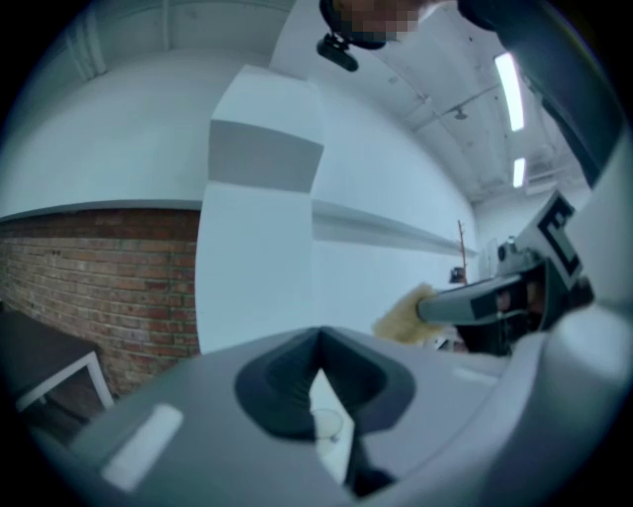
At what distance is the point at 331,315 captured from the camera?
2.472 feet

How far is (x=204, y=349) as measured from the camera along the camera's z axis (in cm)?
39.1

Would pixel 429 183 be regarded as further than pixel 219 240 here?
Yes

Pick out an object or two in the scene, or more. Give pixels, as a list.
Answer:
- cup [325,425]
- scrubber [404,320]

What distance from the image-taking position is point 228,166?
1.437 ft

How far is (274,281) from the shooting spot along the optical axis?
53.4cm

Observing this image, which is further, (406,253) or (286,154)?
(406,253)

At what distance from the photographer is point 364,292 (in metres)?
0.871

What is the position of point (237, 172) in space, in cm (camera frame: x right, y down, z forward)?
(-28.3, -28.6, 46.5)

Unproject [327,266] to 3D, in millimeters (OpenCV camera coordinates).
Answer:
(60, 78, 776)

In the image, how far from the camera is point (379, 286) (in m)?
0.935

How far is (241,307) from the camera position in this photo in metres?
0.473

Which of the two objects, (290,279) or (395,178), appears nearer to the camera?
(290,279)

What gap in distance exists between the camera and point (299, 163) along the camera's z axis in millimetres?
505

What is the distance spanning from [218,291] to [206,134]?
2.330ft

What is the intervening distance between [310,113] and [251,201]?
472mm

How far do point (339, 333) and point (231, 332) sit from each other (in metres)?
0.517

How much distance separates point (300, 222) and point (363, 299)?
23.67 inches
